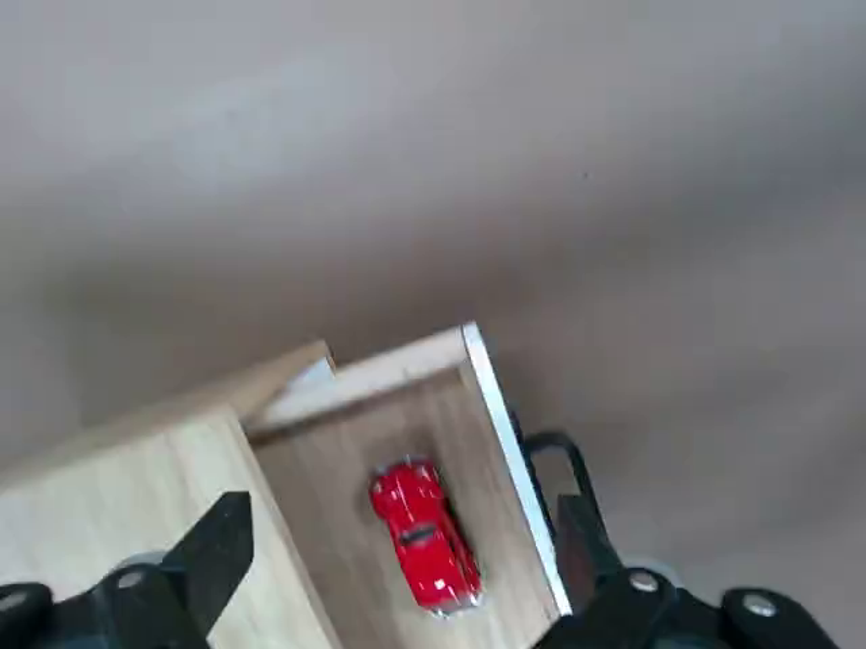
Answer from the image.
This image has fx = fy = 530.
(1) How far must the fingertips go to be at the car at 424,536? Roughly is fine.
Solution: Approximately 8 in
